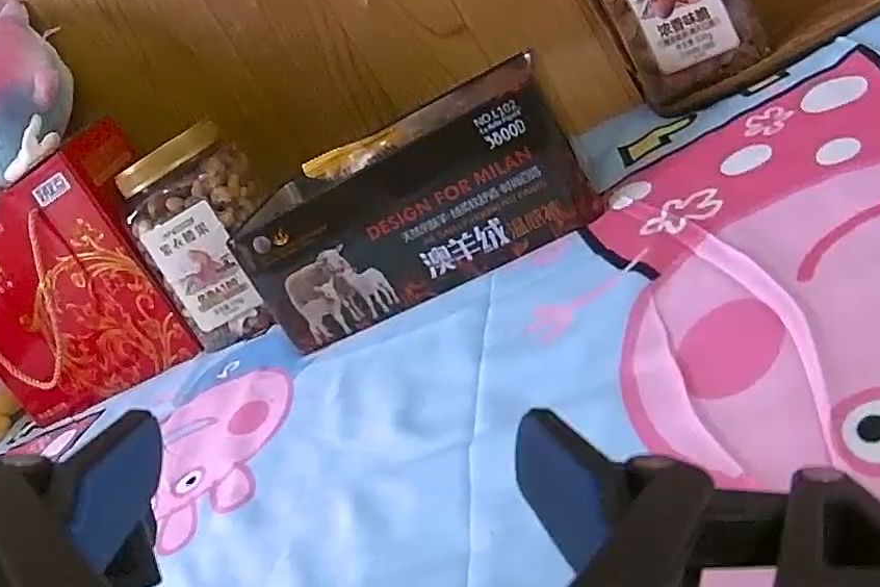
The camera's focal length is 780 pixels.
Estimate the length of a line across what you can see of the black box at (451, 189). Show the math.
Physical size ≈ 19.5 cm
Edges: (257, 287), (562, 134)
Apparent size = √((562 - 257)² + (287 - 134)²) = 341 px
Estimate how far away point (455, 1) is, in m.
0.586
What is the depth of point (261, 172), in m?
0.680
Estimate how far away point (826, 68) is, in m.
0.369
